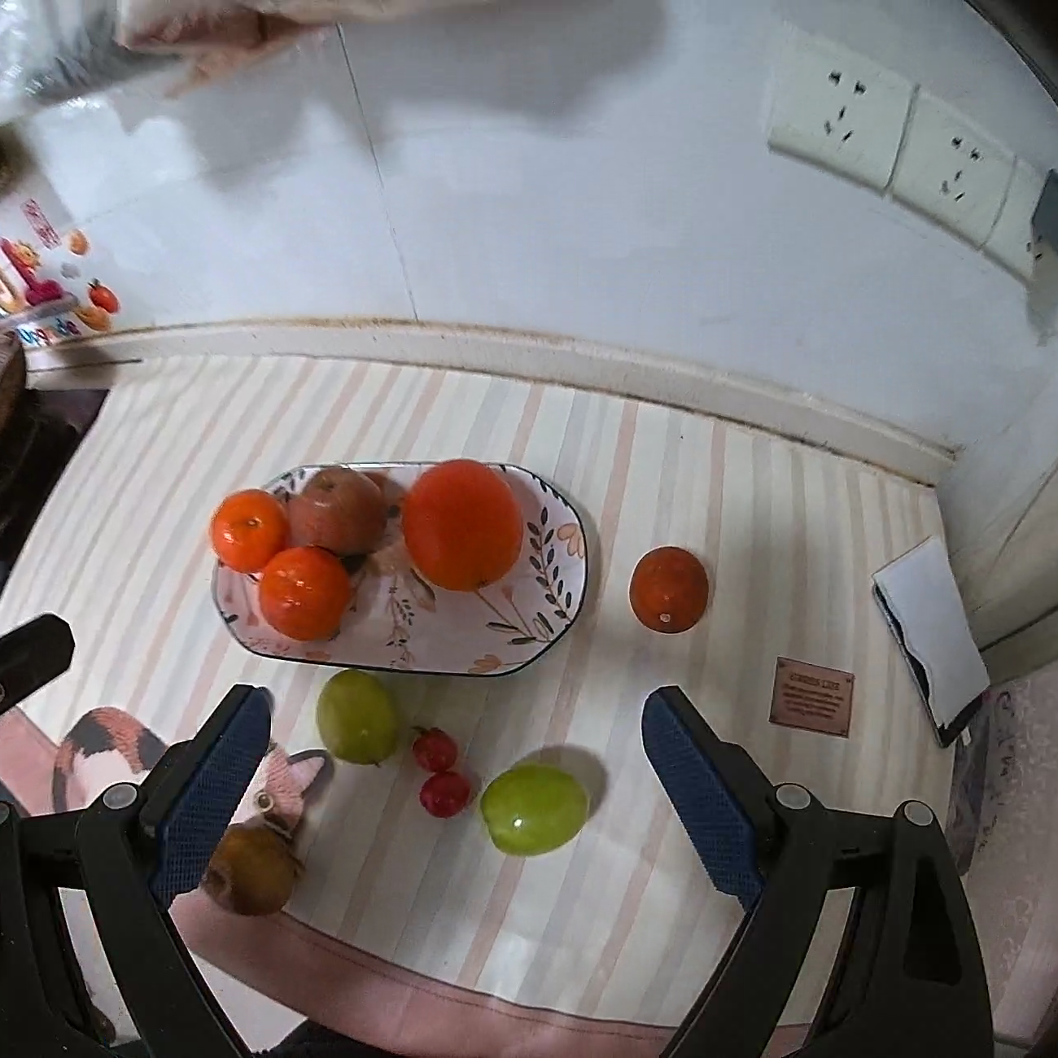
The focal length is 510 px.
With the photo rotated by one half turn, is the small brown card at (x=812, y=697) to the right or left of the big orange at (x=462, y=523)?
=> left
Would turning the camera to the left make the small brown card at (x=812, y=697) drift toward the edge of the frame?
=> yes
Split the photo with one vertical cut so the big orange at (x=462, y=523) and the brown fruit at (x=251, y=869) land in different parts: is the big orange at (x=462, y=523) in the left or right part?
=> right
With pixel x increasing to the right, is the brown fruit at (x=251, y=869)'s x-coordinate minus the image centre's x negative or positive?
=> negative
